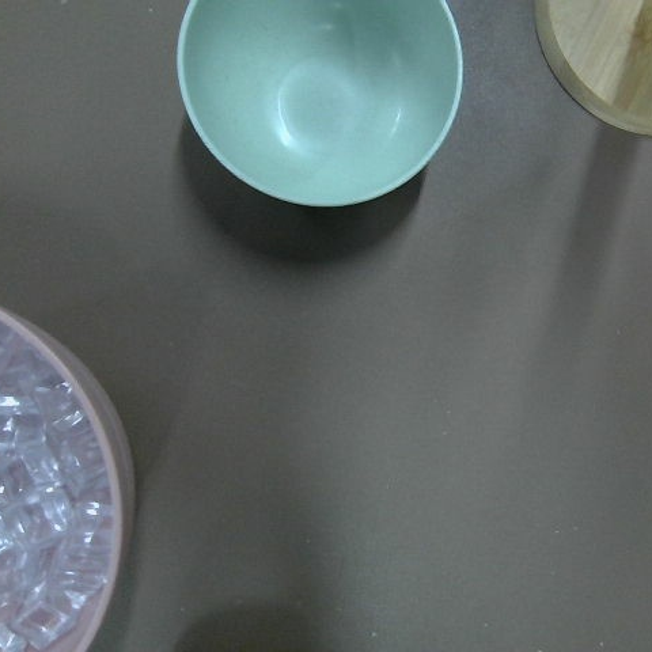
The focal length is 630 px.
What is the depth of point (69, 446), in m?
0.281
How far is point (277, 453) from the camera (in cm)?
35.0
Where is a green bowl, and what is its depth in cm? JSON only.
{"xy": [319, 95], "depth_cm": 34.5}
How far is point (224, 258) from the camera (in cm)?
34.8
